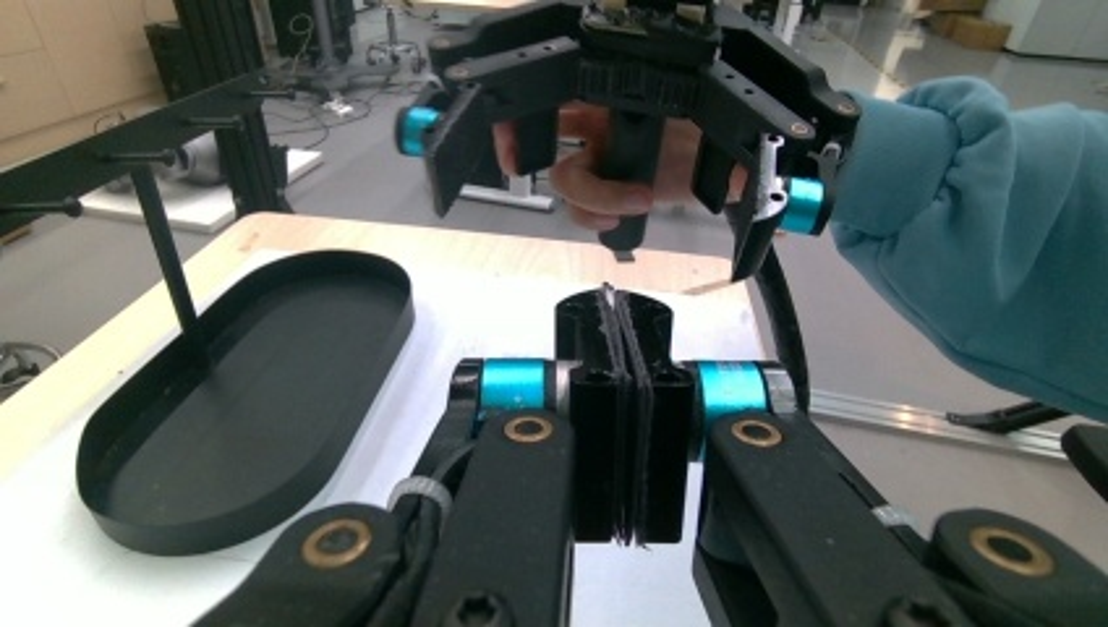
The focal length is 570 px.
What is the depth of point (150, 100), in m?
2.762
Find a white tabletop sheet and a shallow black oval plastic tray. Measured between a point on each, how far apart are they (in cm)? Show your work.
White tabletop sheet: pixel (37, 578), depth ≈ 30.3 cm
Shallow black oval plastic tray: pixel (197, 482), depth ≈ 35.8 cm
Difference across the image ≈ 6.1 cm
Depth difference = 35.8 − 30.3 = 5.5 cm
Distance = √(difference across the image² + depth difference²) = √(6.1² + 5.5²) = 8.2 cm
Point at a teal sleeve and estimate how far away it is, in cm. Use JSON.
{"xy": [976, 220], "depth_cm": 25.7}
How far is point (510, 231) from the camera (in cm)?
198.8
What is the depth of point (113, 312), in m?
1.546
